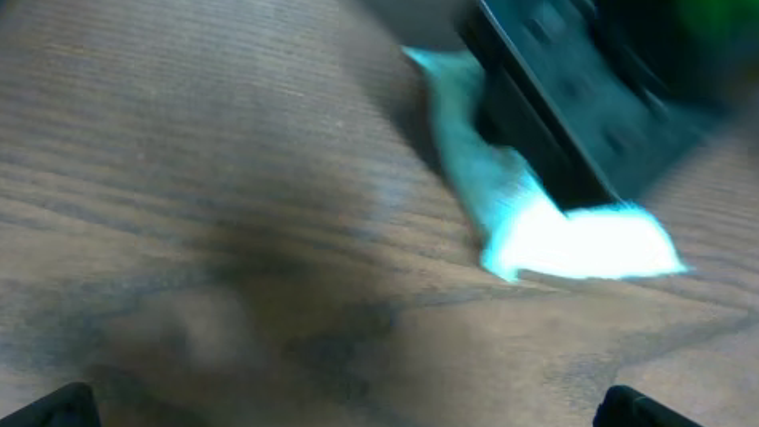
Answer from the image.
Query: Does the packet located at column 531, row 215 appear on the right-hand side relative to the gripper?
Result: Yes.
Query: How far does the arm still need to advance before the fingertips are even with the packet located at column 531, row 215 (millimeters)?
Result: Around 138 millimeters.
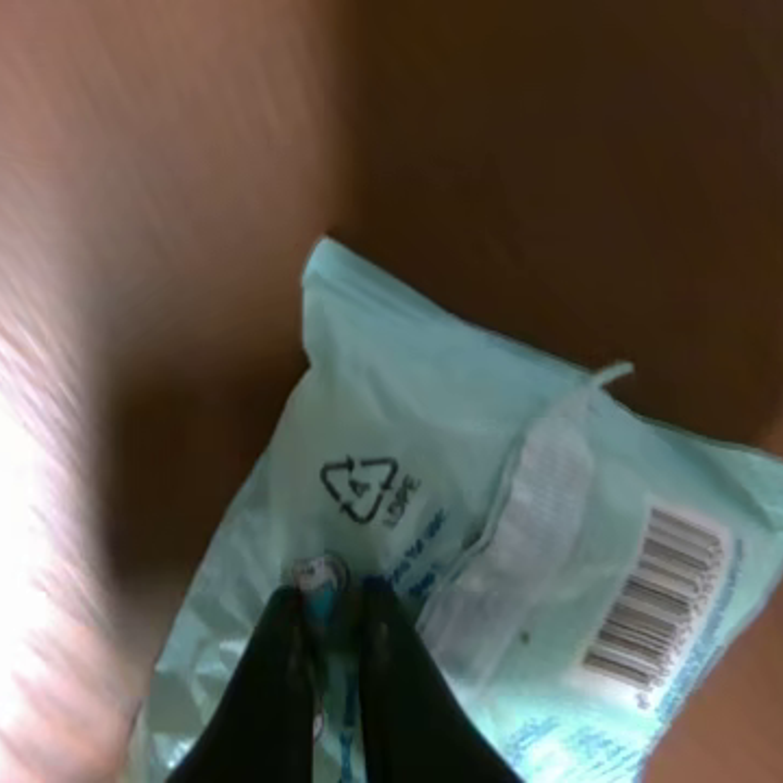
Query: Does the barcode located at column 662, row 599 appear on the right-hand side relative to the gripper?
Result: Yes.
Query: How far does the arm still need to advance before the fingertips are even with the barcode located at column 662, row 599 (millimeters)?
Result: Around 13 millimeters.
